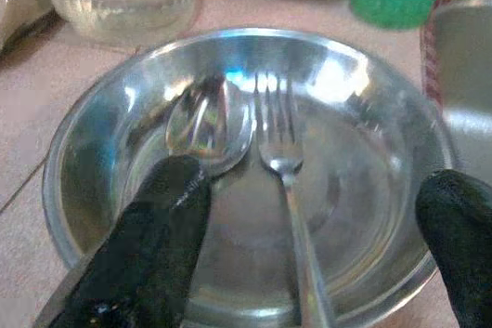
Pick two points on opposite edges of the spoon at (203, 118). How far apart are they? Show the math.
True size: about 4.2 cm
Edges: (177, 103), (249, 145)
Size in pixels = sqrt((249 - 177)^2 + (145 - 103)^2) = 83 px
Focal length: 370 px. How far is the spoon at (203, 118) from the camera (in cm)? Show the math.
Distance = focal length * true size / size in pixels = 370 * 4.2 / 83 = 18.7 cm
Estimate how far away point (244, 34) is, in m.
0.19
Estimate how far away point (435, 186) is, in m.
0.10
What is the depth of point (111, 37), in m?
0.23
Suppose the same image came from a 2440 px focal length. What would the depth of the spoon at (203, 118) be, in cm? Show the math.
Distance = focal length * true size / size in pixels = 2440 * 4.2 / 83 = 123.5 cm
